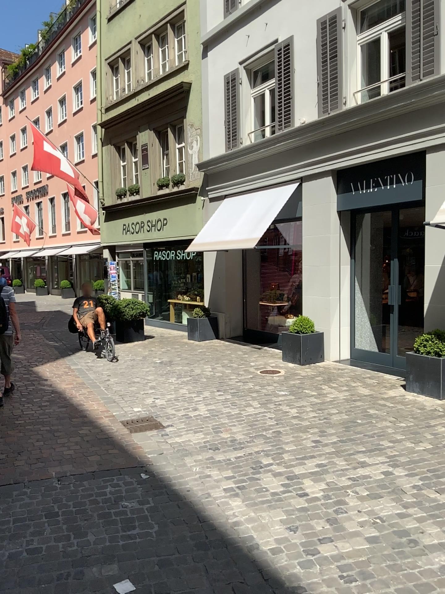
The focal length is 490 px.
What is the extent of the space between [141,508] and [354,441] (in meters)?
2.10

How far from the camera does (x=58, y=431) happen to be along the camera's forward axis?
16.3 feet

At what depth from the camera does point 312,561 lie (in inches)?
110

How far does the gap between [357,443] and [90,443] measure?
2.46 metres

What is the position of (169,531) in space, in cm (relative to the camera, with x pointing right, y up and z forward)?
(-34, -147, 307)

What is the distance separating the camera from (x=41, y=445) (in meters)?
4.58

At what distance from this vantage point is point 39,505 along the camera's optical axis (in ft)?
11.1

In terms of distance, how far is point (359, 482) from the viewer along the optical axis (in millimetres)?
3717

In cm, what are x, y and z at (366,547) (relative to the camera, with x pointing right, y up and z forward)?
(84, -149, 291)

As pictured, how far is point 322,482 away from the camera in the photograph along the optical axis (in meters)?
3.73

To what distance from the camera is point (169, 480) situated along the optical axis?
3.81 meters

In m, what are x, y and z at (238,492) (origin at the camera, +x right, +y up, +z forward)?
(0.11, -1.43, 3.59)

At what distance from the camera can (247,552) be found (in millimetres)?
2875

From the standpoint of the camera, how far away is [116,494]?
3572mm
